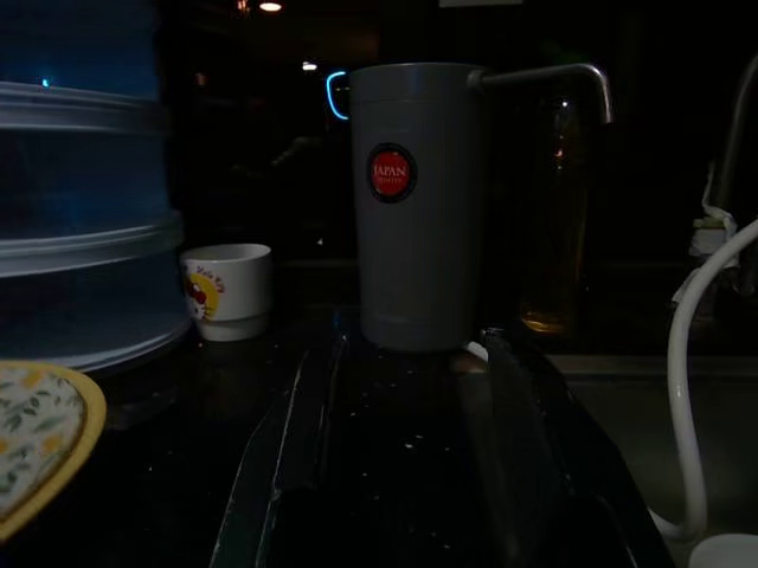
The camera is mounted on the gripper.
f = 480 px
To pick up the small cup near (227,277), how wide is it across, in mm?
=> Something like 77mm.
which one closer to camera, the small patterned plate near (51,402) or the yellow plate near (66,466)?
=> The yellow plate is in front.
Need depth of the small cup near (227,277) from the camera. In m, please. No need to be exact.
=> About 0.44m.
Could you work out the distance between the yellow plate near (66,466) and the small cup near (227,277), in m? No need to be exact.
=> Just about 0.24m.
